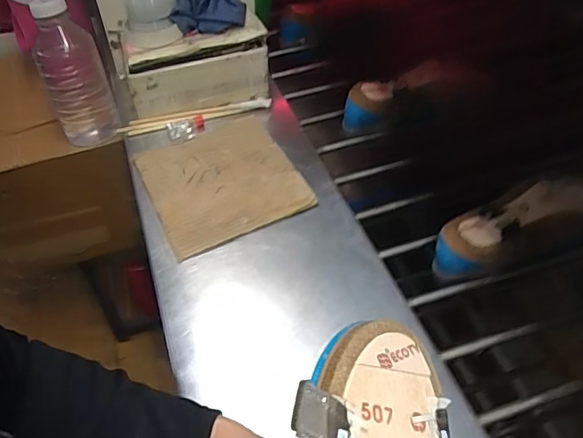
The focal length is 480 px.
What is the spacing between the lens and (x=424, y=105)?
0.715 m

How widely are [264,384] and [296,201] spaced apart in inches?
8.38

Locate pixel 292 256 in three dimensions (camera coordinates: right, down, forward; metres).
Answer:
(0.000, 0.040, 0.531)

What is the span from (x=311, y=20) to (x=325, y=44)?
0.161 ft

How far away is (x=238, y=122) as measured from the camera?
2.215 ft

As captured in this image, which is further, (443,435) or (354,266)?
(354,266)

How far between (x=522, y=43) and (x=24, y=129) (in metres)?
0.881

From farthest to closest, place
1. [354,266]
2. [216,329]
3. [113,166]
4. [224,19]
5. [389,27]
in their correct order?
[389,27] → [113,166] → [224,19] → [354,266] → [216,329]

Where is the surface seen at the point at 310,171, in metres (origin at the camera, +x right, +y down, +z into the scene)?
(0.023, -0.059, 0.606)

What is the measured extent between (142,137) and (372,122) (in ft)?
1.081

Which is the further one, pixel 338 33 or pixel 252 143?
pixel 338 33

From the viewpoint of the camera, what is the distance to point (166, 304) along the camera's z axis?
489 mm

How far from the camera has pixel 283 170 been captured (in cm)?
60.1

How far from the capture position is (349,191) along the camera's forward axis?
0.668m

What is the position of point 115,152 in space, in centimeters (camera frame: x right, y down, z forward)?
(-28.6, -10.8, 75.7)

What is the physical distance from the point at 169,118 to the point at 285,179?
19.9 cm

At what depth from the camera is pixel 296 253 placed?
1.749 feet

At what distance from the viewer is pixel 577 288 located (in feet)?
2.690

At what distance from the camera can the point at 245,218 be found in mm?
558

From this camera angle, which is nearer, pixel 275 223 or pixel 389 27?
pixel 275 223

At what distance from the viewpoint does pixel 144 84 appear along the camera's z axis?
61.8cm

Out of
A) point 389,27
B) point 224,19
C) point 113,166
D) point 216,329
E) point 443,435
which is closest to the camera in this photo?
point 443,435

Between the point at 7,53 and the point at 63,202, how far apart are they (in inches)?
13.19
